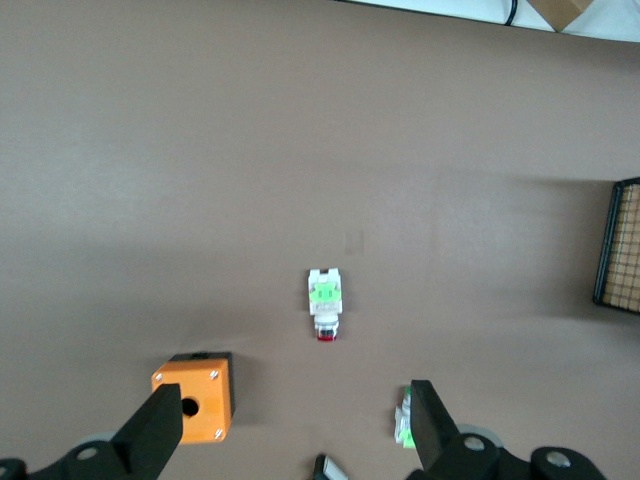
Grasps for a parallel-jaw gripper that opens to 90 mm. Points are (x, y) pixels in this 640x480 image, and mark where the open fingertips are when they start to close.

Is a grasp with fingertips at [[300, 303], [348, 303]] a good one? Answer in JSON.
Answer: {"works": true}

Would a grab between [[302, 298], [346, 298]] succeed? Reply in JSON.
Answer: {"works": true}

